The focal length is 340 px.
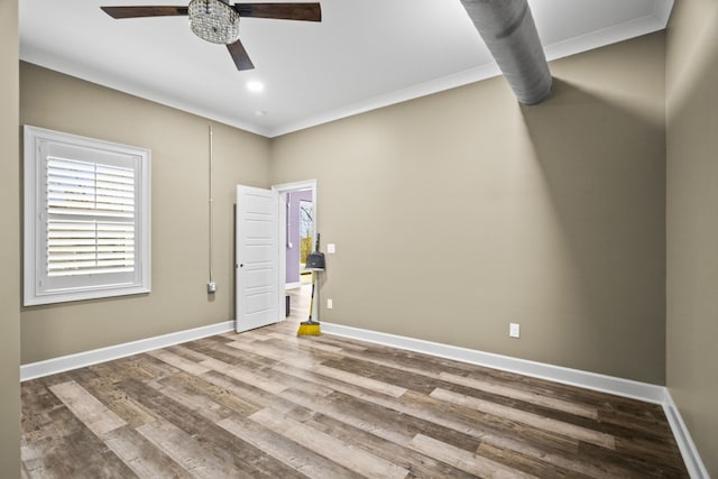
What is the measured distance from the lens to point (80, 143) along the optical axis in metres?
3.40

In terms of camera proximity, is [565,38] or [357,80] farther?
[357,80]

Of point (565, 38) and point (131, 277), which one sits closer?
point (565, 38)

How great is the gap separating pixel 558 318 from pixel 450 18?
8.69 ft

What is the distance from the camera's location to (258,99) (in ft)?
13.8

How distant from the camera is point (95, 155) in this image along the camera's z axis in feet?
11.6

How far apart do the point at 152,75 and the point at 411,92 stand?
278 centimetres

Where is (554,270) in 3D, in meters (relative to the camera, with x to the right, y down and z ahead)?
(1.74, 0.28, 3.05)

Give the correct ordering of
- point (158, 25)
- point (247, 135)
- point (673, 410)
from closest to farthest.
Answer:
point (673, 410) < point (158, 25) < point (247, 135)

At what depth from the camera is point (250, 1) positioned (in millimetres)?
2336

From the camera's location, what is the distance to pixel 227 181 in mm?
4789

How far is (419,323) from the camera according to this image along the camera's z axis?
12.7 feet

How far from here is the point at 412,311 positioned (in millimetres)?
3912

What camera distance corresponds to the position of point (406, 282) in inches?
156

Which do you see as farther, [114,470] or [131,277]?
[131,277]

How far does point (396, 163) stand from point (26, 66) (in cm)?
363

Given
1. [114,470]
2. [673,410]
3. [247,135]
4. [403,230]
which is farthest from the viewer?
[247,135]

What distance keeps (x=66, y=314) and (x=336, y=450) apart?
302cm

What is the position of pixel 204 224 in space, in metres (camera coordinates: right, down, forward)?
(-2.02, -0.19, 4.50)

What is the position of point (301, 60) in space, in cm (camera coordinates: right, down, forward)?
(-55, -172, 330)

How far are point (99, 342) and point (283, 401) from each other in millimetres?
2261

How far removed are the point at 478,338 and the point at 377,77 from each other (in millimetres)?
2903

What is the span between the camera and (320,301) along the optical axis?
187 inches
